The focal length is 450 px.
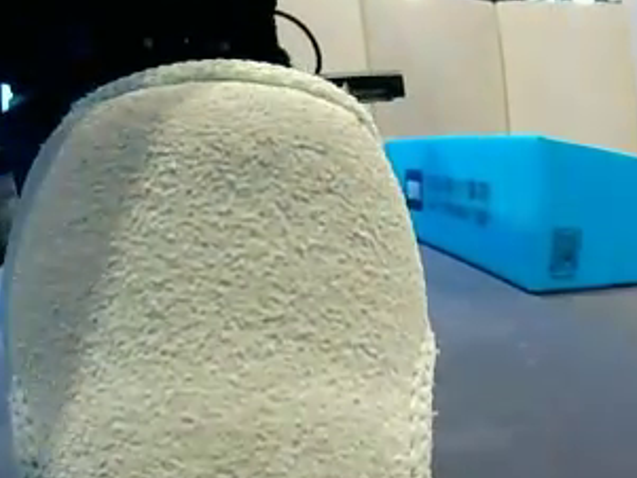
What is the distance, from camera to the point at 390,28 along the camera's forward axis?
2.25 metres

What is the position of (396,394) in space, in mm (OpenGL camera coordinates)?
(12, -23, -63)

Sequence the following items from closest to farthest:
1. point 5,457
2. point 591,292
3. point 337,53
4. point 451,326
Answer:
1. point 5,457
2. point 451,326
3. point 591,292
4. point 337,53

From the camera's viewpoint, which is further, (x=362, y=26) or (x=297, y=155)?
(x=362, y=26)

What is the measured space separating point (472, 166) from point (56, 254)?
46.5 centimetres

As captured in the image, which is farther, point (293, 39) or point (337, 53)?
point (337, 53)

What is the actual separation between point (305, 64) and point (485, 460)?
2.04 meters

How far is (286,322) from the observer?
0.195ft

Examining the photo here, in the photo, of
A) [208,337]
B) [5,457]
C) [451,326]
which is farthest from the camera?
[451,326]

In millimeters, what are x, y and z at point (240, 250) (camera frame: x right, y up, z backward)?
(-11, -2, -61)

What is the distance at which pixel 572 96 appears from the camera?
2027 millimetres

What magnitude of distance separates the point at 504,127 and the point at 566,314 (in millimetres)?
2335

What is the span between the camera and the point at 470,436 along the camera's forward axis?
0.575 ft

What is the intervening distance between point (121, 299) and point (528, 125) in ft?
8.68

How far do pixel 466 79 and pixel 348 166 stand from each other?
2.55 m

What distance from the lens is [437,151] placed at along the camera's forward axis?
53.9 cm

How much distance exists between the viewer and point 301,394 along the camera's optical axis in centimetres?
5.7

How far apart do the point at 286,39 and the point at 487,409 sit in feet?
6.50

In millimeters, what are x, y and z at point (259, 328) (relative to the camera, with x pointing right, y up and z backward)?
(-8, -12, -58)

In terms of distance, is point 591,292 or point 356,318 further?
point 591,292

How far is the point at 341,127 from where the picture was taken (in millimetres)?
73

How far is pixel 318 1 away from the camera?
201.4cm

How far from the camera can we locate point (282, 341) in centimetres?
5.9
